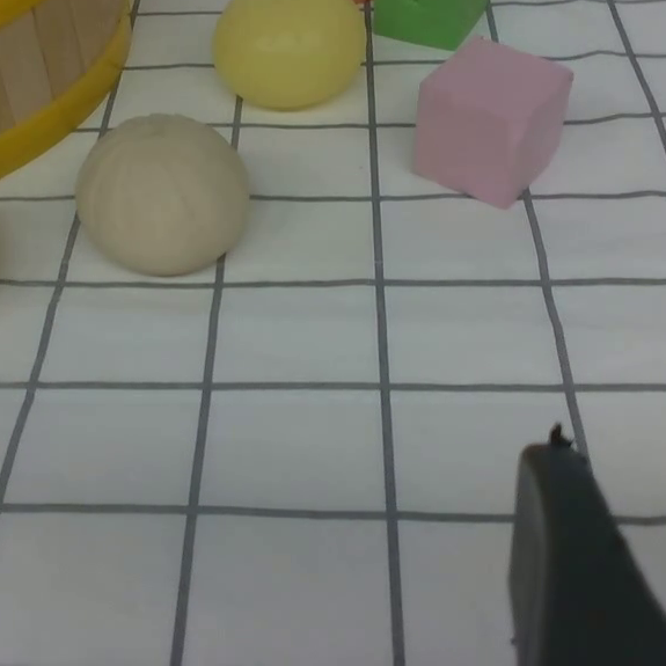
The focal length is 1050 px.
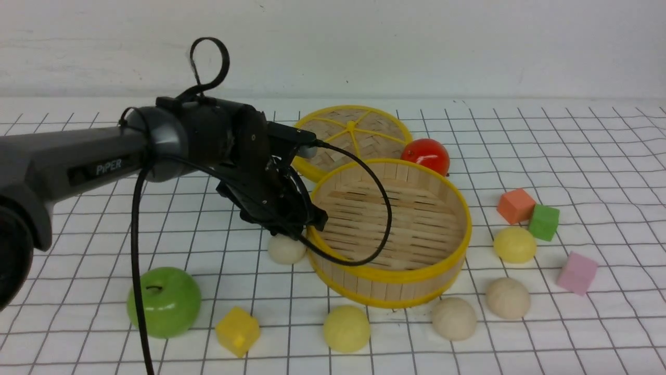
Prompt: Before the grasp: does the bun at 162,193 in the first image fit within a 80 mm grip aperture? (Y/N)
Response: Y

